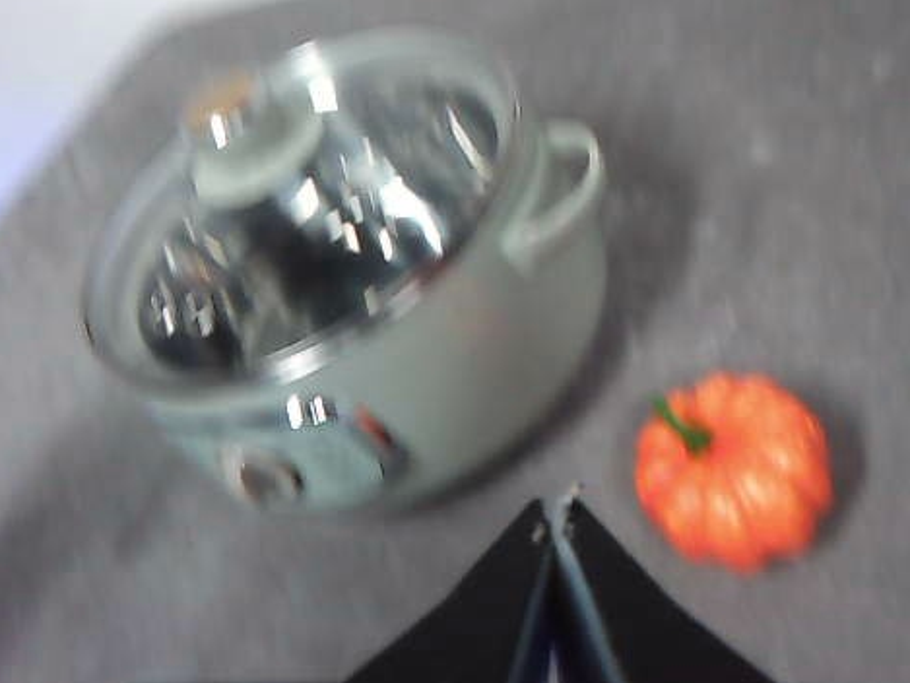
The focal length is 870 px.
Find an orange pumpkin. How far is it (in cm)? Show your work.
Pixel: (730, 470)
Endpoints: (642, 502), (825, 441)
Size in the image = sqrt((825 - 642)^2 + (502 - 441)^2) = 193 px
True size: about 7.8 cm
Depth = focal length * true size / size in the image = 870 * 7.8 / 193 = 35.2 cm
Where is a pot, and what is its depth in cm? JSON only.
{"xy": [348, 282], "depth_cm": 55.6}
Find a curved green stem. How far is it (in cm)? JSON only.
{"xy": [697, 437], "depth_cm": 35.5}
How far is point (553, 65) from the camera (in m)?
0.654
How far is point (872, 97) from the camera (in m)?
0.508
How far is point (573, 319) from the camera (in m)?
0.427
